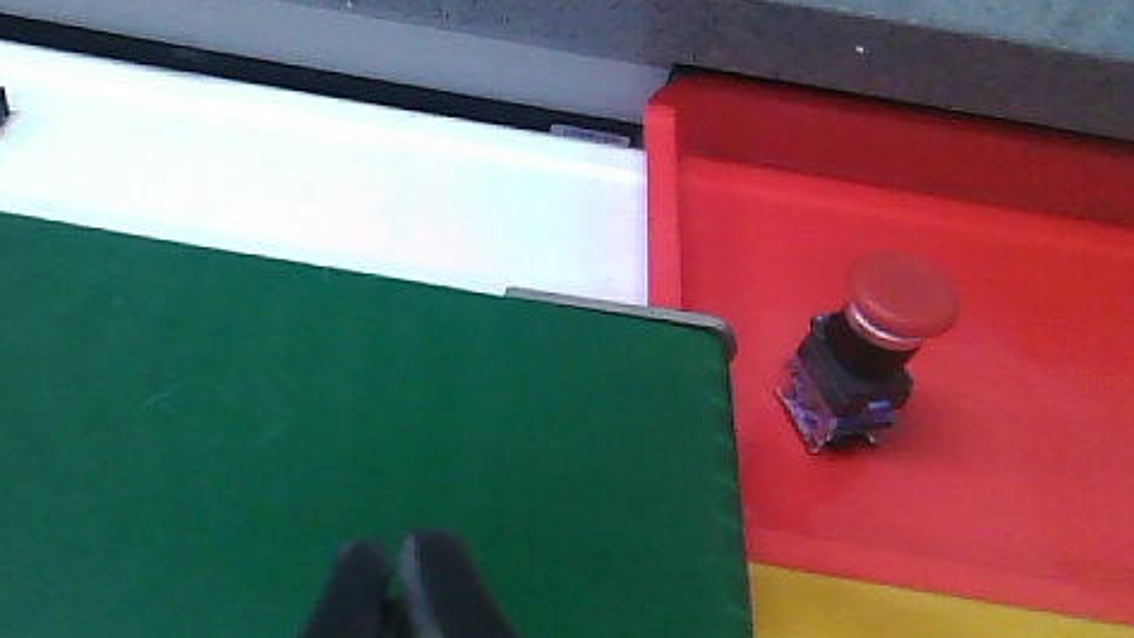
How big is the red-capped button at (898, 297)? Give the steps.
Physical size ~ 3.5 cm
Edge pixels: (849, 297), (957, 297)
Apparent size = 957 - 849 = 108 px
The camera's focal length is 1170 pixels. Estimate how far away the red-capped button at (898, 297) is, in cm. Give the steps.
Distance from the camera = focal length * physical size / apparent size = 1170 * 3.5 / 108 = 37.9 cm
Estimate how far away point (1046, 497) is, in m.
0.43
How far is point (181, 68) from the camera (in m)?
0.55
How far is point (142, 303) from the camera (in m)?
0.37
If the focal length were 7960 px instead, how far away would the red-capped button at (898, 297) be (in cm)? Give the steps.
Distance from the camera = focal length * physical size / apparent size = 7960 * 3.5 / 108 = 258.0 cm
